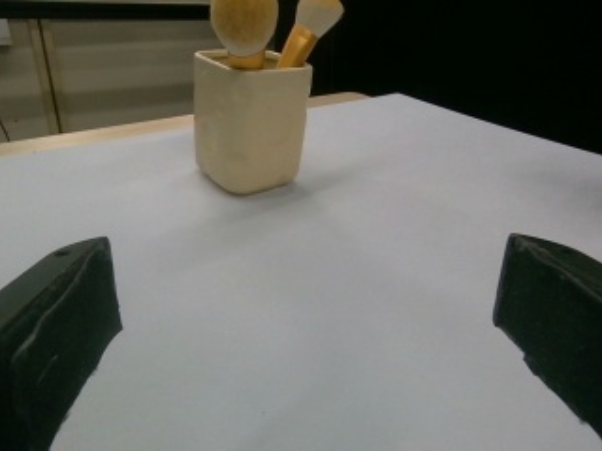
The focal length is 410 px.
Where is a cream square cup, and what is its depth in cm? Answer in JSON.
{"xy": [249, 102], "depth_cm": 31.4}
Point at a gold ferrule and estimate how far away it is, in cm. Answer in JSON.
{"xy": [300, 44], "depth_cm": 32.7}
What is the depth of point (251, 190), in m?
0.36
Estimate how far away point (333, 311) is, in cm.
25.2
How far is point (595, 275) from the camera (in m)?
0.07
